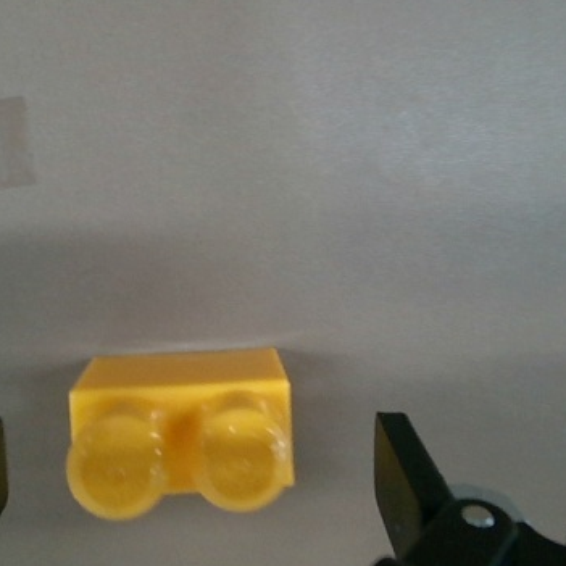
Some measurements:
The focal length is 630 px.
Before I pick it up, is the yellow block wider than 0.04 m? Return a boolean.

True

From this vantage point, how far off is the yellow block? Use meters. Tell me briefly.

Maybe 0.175 m.

